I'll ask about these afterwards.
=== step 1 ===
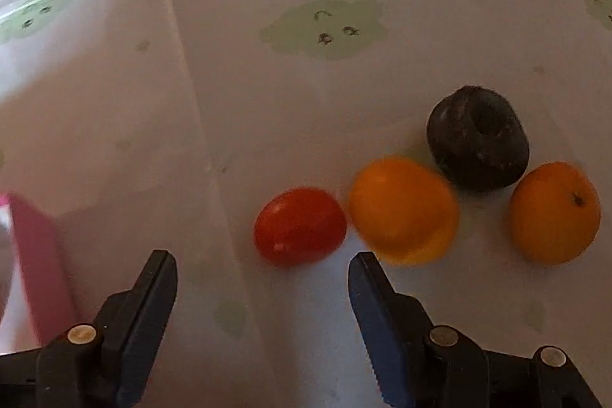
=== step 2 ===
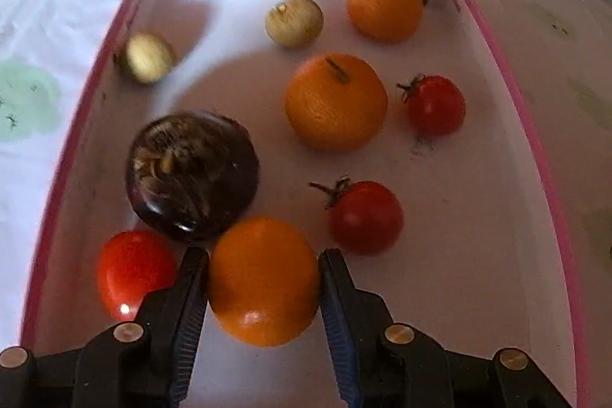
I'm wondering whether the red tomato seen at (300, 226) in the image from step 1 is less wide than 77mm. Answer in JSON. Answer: {"answer": true}
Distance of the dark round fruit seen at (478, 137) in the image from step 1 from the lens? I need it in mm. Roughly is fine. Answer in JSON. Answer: {"answer_mm": 131}
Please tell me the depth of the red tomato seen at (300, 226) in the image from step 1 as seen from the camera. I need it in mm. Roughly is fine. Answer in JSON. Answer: {"answer_mm": 123}
